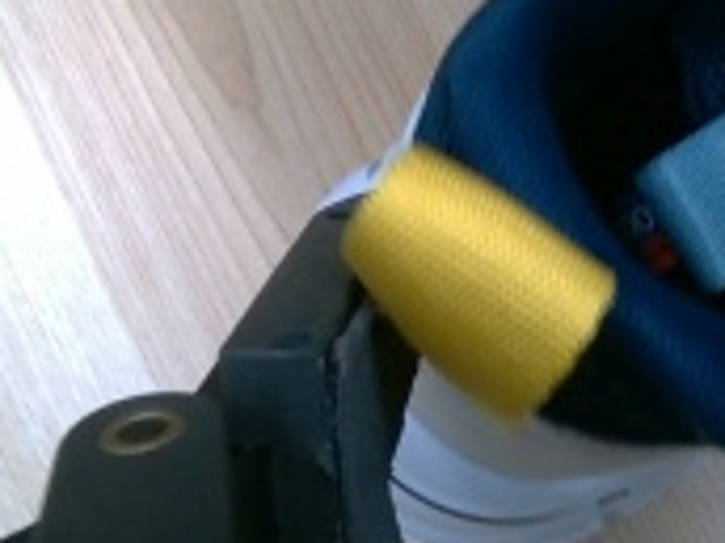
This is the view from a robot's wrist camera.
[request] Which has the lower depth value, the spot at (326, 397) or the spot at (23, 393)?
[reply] the spot at (326, 397)
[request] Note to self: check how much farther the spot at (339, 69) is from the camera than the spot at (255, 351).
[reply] 12 cm
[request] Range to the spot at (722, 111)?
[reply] 12 cm
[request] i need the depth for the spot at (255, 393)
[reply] 7 cm
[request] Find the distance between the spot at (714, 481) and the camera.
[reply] 17 cm
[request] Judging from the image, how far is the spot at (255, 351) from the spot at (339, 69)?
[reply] 13 cm
